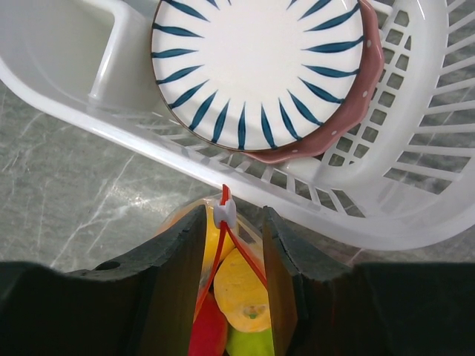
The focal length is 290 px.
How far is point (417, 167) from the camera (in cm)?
26.9
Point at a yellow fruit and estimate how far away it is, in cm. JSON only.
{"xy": [240, 292], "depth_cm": 21.1}
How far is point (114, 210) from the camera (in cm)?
38.5
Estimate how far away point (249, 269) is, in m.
0.215
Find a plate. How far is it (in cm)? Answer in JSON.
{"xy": [253, 73], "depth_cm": 28.6}
